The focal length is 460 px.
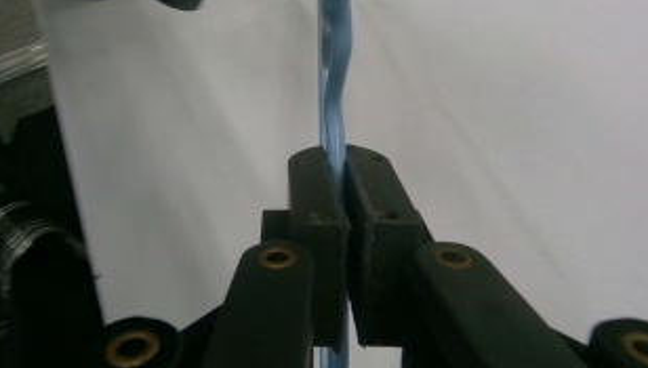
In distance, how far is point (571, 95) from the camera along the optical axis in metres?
0.275

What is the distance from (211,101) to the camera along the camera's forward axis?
28.1 centimetres

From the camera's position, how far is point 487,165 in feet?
0.840

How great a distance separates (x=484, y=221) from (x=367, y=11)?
6.43 inches

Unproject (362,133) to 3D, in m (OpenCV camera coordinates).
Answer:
(0.022, -0.030, 0.268)

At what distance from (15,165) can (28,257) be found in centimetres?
12.4

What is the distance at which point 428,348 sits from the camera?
7.4 cm

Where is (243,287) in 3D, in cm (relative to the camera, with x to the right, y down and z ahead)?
(-1.2, 1.5, 6.7)

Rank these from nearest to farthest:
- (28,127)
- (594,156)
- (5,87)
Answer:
(594,156) < (28,127) < (5,87)

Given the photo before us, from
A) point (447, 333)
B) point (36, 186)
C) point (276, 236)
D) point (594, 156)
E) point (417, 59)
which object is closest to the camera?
point (447, 333)

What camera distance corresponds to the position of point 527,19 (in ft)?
0.995

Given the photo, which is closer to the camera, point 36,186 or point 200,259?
point 200,259

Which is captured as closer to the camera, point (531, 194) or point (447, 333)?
point (447, 333)

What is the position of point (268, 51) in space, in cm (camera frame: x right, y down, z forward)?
(-3.7, -8.8, 29.8)

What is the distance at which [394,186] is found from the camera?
0.094 metres

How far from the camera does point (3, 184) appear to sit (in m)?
0.323

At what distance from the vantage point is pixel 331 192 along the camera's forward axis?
0.299ft

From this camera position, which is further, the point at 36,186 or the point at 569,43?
the point at 36,186

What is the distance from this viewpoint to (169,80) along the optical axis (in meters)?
0.289

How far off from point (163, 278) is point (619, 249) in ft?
0.746

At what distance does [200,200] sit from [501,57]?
203 millimetres

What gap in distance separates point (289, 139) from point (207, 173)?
52 millimetres
